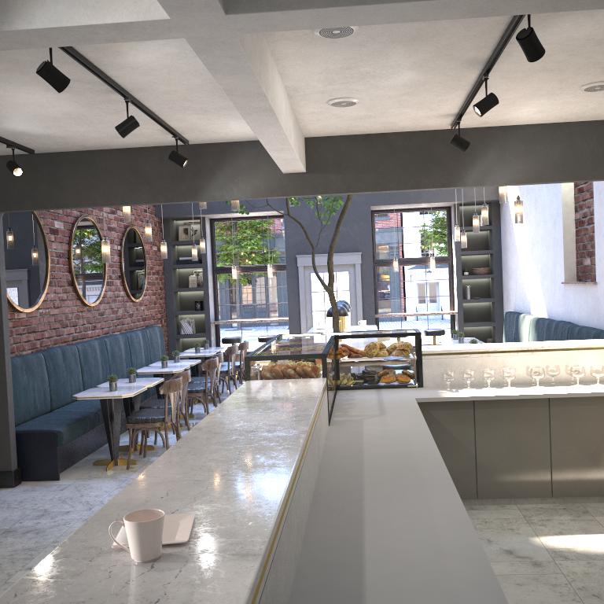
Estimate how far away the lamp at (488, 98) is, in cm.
429.0
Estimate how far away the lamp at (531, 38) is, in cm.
319.7
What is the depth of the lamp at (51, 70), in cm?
335.2
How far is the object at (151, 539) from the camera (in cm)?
164.4
